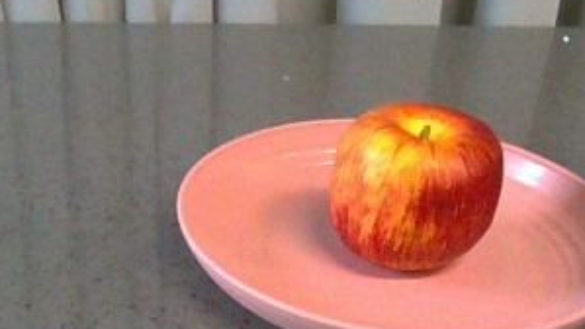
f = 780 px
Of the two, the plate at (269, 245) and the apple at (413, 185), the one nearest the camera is the apple.
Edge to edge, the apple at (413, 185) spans 0.068 m.
